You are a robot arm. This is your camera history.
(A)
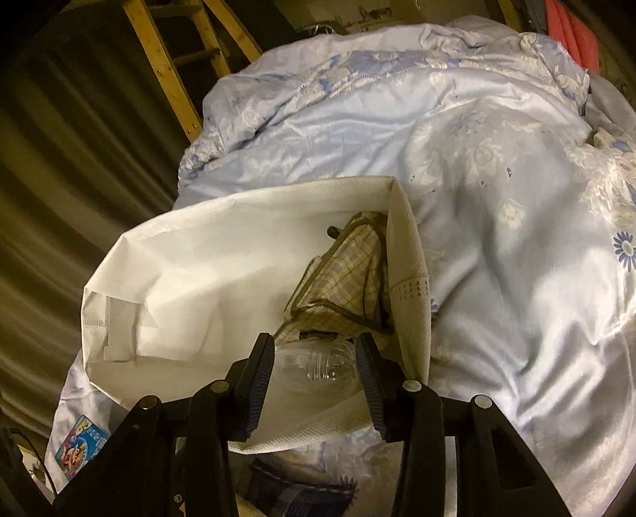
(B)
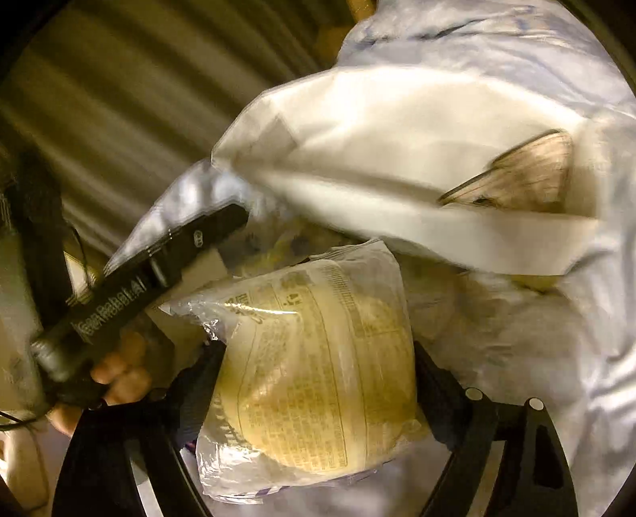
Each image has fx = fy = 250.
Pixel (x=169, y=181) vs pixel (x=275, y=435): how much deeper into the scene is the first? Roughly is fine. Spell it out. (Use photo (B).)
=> seventy-eight centimetres
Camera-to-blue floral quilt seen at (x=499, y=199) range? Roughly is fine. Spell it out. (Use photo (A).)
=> fourteen centimetres
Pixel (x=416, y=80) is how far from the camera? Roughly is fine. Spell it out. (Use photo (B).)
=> fifteen centimetres
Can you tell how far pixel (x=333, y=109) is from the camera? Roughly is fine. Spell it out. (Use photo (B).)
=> twenty-four centimetres
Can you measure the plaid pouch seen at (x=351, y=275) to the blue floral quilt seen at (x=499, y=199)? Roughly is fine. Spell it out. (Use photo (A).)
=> thirteen centimetres
